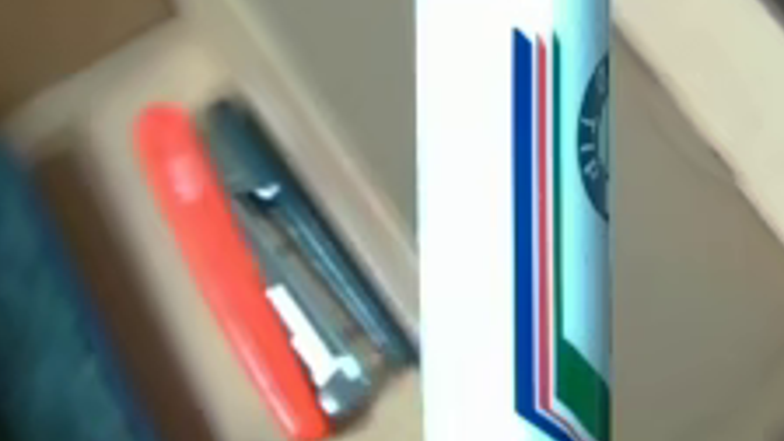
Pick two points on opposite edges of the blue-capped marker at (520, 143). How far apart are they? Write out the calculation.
True span ≈ 1.4 cm
Opposite edges: (418, 143), (607, 143)
Span in pixels = 607 − 418 = 189 px
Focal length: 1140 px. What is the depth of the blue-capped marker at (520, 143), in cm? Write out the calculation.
Depth = focal length × true span / span in pixels = 1140 × 1.4 / 189 = 8.4 cm
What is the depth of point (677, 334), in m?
0.268
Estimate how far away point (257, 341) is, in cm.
29.9
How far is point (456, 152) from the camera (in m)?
0.083
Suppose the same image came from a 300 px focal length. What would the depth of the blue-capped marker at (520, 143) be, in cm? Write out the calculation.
Depth = focal length × true span / span in pixels = 300 × 1.4 / 189 = 2.2 cm
